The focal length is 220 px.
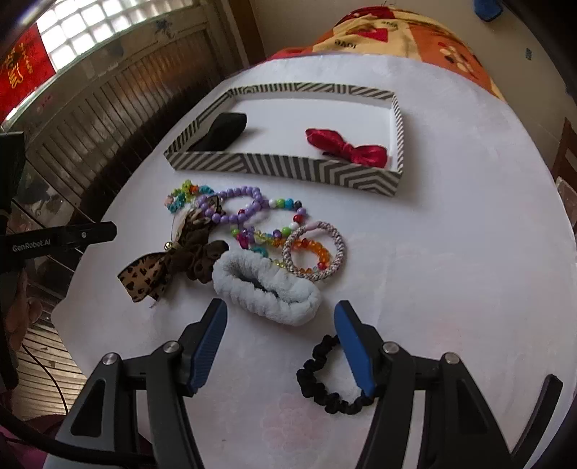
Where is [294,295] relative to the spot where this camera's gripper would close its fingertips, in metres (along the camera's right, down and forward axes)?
(0.009, -0.003, 0.018)

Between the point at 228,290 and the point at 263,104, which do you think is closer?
the point at 228,290

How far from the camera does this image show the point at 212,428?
5.48 inches

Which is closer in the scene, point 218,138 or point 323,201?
point 323,201

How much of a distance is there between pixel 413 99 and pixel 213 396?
1.719 feet

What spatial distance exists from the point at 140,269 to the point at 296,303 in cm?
15.1

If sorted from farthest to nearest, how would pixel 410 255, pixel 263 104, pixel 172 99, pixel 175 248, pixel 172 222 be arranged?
pixel 172 99 → pixel 263 104 → pixel 172 222 → pixel 175 248 → pixel 410 255

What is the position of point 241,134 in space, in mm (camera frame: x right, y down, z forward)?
(-60, -181, 321)

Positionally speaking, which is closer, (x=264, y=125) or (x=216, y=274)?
(x=216, y=274)

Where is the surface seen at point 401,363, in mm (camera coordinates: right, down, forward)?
(43, 42, 61)

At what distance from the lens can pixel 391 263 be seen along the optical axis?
182mm

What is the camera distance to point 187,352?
0.072 metres

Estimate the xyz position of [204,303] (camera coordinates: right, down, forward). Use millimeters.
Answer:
(-71, 54, 198)

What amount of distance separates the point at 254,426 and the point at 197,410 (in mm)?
54

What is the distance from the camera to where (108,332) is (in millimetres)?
201

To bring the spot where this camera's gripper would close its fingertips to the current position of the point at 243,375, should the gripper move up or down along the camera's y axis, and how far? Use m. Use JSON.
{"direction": "down", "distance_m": 0.071}

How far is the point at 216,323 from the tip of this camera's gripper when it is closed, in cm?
4.4

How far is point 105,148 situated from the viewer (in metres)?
0.343

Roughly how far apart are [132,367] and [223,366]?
0.120 m

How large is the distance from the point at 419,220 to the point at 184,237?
9.72 inches

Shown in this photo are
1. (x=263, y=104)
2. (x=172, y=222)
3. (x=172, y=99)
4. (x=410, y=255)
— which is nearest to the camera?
(x=410, y=255)

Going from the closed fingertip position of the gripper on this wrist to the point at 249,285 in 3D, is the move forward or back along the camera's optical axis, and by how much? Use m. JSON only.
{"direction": "forward", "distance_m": 0.023}

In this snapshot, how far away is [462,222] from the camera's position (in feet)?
0.600

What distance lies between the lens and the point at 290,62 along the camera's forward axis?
37.4 cm

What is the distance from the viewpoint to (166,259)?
19.8 cm

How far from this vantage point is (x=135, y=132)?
400mm

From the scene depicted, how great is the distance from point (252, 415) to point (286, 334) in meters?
0.079
